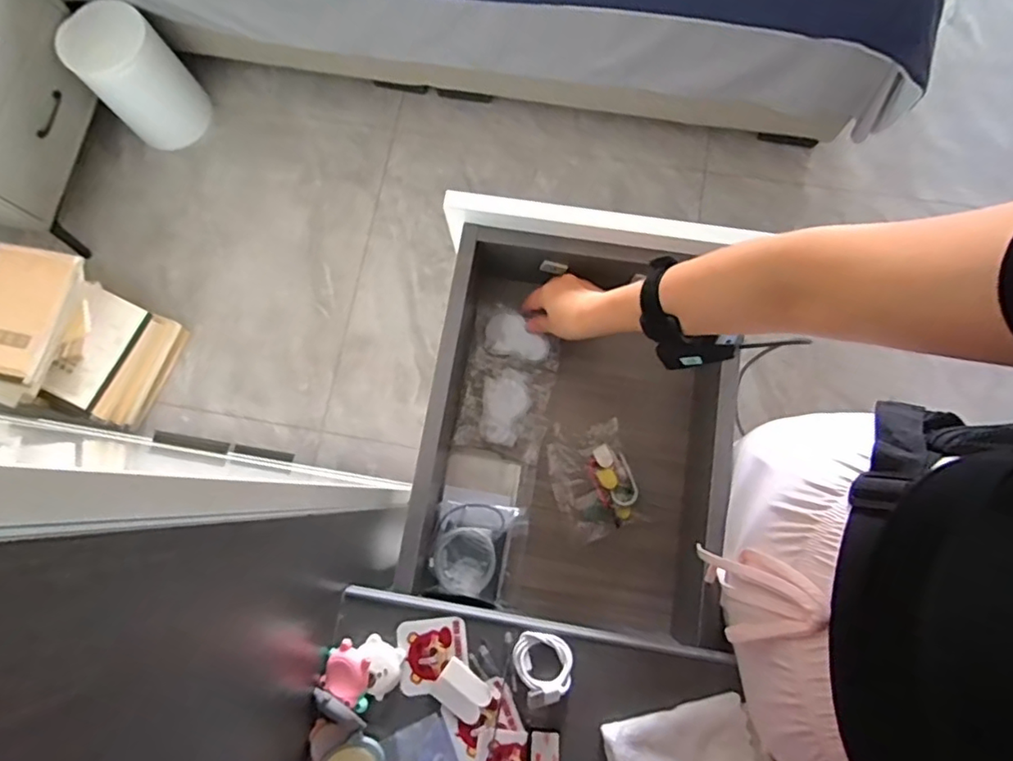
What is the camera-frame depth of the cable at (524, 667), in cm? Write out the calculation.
Edges: (540, 632), (540, 708)
Real size across the view ≈ 6.1 cm
Size in the image = 708 - 632 = 76 px
Focal length ≈ 560 px
Distance = focal length × real size / size in the image = 560 × 6.1 / 76 = 44.9 cm
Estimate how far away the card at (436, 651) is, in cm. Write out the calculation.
Edges: (428, 618), (428, 694)
Real size across the view ≈ 6.3 cm
Size in the image = 694 - 618 = 76 px
Distance = focal length × real size / size in the image = 560 × 6.3 / 76 = 46.4 cm
